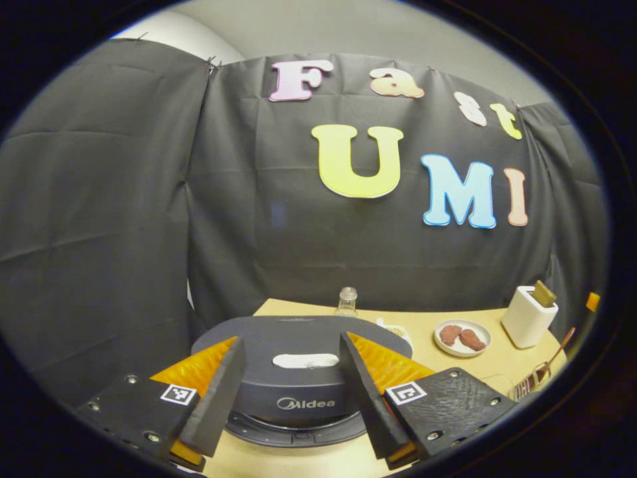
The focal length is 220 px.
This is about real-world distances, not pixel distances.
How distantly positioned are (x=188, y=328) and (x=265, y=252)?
58.2 centimetres

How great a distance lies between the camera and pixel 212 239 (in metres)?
0.821

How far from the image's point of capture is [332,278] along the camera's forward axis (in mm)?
798

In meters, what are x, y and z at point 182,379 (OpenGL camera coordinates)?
(-0.066, -0.083, -0.069)

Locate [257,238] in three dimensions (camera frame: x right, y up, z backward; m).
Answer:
(-0.236, 0.002, -0.793)

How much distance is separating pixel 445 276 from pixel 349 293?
0.544m

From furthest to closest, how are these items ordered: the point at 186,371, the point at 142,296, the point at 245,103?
the point at 245,103 → the point at 142,296 → the point at 186,371

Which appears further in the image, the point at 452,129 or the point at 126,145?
the point at 452,129

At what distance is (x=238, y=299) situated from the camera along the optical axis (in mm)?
863

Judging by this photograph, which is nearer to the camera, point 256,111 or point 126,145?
point 126,145

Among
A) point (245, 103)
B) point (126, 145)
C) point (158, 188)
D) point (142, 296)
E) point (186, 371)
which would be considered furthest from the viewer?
point (245, 103)

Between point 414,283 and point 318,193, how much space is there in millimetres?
545

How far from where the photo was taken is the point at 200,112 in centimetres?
75.8

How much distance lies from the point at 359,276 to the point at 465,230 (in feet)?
1.641

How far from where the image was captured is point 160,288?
2.156 feet

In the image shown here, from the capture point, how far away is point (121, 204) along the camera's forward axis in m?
0.481

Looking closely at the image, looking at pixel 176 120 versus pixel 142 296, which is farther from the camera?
pixel 176 120

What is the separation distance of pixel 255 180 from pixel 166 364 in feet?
3.324

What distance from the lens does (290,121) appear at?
72.8cm

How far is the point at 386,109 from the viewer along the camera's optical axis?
693 mm

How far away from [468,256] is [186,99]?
150.0 centimetres

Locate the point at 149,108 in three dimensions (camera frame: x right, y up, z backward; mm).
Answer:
(-648, 613, -482)

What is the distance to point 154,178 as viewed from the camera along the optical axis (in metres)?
0.608
